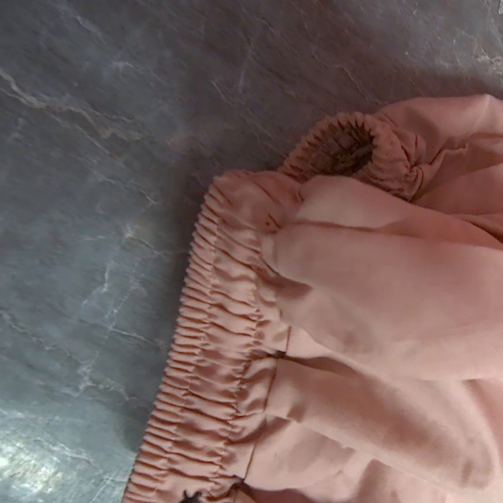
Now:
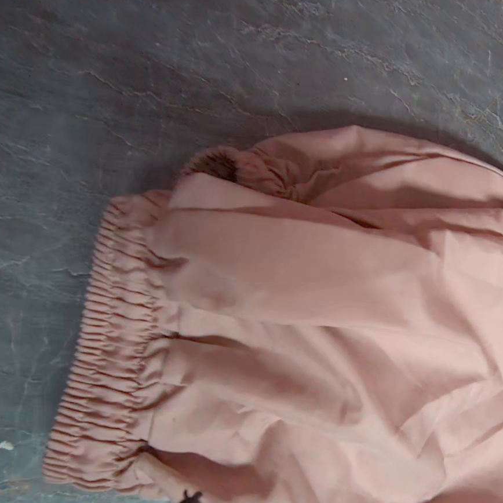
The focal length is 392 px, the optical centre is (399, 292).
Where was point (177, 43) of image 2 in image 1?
[421, 56]
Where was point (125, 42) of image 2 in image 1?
[379, 44]
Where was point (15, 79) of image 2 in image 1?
[277, 59]
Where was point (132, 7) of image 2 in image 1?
[394, 9]
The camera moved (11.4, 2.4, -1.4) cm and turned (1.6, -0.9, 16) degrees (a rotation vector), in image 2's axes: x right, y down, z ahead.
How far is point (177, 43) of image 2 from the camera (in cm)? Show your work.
Match in image 1: (421, 56)
Lens distortion: small, but non-square pixels can throw off triangulation
Depth ≈ 23.1 cm
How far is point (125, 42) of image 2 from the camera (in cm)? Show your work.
Match in image 1: (379, 44)
Lens distortion: small, but non-square pixels can throw off triangulation
Depth ≈ 21.8 cm
